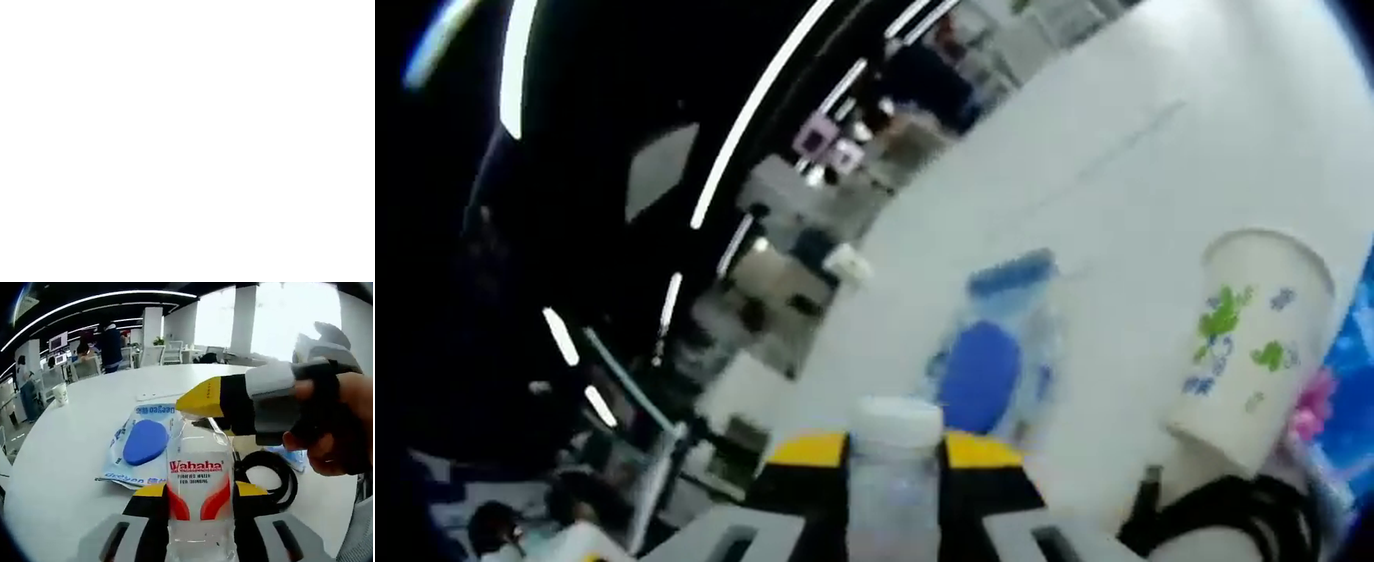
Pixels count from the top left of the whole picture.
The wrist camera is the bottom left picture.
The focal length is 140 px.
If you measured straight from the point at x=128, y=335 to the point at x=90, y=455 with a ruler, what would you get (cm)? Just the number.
575.3
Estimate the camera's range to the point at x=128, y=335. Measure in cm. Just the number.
432.1
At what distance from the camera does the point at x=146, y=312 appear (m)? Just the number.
4.019
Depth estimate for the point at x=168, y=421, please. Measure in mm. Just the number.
287
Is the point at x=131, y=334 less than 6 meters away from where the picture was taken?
Yep
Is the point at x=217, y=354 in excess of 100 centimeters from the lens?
Yep
